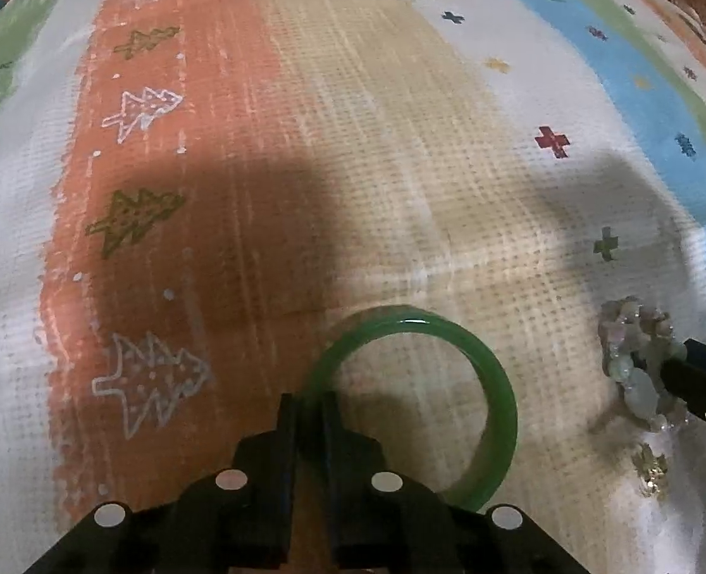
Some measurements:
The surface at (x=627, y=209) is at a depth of 15.3 cm.
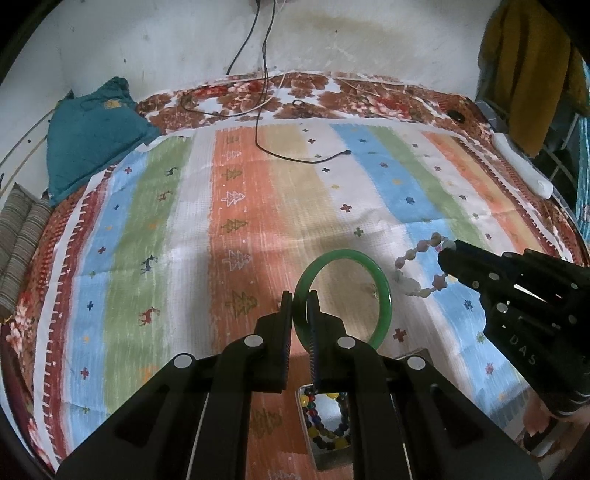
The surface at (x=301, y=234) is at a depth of 34.7 cm.
